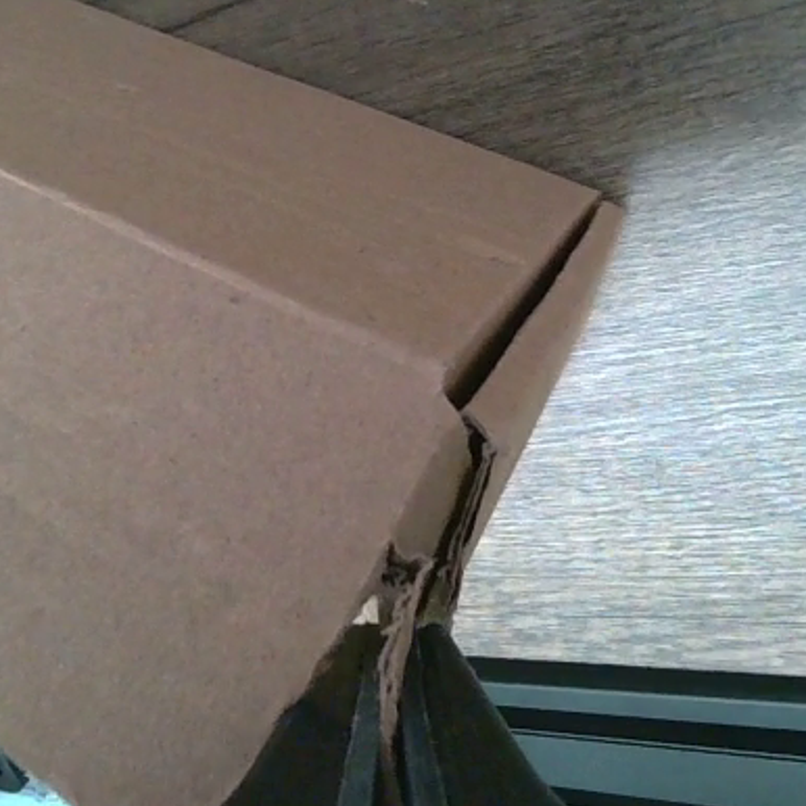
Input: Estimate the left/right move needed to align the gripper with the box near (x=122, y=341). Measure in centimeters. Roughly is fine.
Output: 3 cm to the left
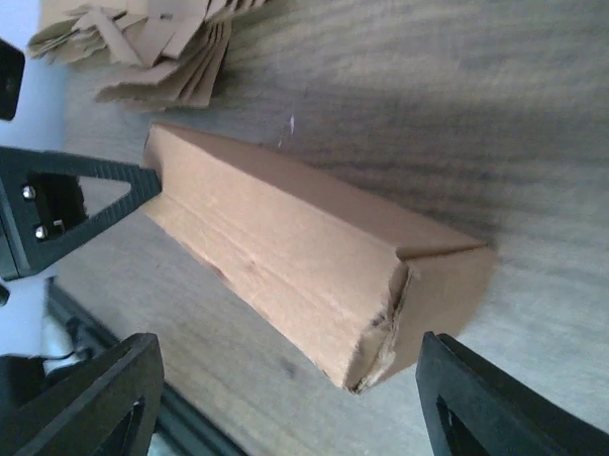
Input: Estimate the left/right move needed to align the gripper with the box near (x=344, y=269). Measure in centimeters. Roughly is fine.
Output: 2 cm to the right
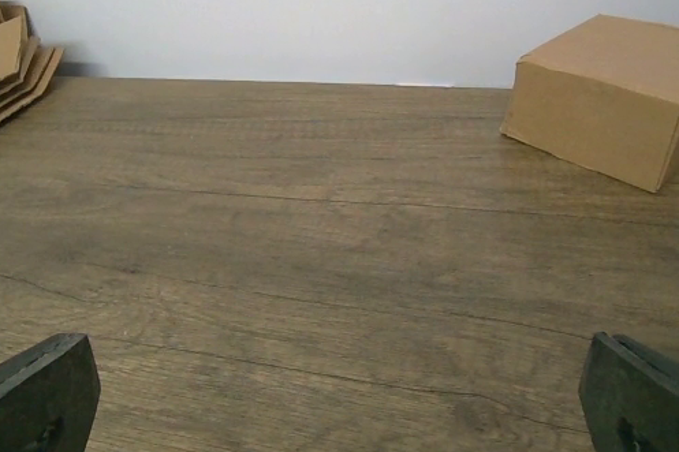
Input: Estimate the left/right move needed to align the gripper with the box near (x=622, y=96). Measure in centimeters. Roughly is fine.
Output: 16 cm to the right
